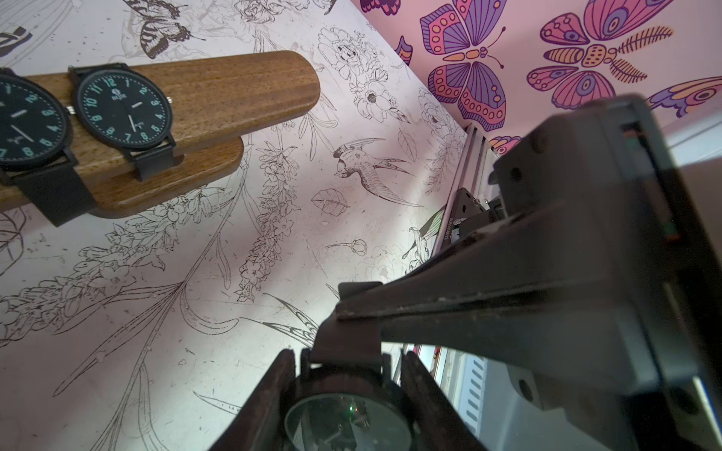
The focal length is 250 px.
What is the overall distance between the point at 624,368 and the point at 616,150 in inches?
2.16

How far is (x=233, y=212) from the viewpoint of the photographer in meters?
0.24

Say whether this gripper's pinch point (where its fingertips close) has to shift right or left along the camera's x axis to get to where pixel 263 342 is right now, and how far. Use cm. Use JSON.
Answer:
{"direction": "left", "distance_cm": 7.2}

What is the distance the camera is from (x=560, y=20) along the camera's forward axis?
40.5cm

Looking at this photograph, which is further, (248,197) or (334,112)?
(334,112)

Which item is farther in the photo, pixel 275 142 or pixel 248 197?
pixel 275 142

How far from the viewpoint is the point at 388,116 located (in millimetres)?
419

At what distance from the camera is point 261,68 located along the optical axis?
0.20m

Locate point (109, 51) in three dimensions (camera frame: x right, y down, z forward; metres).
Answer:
(-0.217, -0.144, 0.230)

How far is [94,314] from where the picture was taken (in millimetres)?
168

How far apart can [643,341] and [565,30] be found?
0.55m

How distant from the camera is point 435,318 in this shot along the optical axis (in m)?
0.08

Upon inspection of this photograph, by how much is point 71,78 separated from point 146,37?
0.17 m

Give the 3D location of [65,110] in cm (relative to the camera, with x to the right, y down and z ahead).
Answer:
(-13.7, -5.0, 12.2)

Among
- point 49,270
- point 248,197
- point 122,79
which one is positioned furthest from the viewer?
point 248,197

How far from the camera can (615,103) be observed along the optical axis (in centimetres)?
7.7

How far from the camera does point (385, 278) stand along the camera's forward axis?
0.30 meters

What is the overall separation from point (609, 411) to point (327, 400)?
92mm

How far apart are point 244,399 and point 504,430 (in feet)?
1.03

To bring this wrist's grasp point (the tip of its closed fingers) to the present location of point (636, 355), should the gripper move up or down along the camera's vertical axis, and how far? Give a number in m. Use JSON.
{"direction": "up", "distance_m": 0.020}

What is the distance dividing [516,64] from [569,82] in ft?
0.31

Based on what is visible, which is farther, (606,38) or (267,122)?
(606,38)

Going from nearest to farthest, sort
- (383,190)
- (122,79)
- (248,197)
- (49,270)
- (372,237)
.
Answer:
(122,79) < (49,270) < (248,197) < (372,237) < (383,190)

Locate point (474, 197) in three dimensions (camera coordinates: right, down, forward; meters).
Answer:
(0.229, -0.040, 0.464)

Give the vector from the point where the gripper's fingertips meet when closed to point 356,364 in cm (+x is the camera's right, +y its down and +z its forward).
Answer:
(0.2, -1.1, -2.2)

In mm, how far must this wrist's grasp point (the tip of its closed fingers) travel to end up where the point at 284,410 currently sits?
28

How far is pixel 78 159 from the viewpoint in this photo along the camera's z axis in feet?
0.42
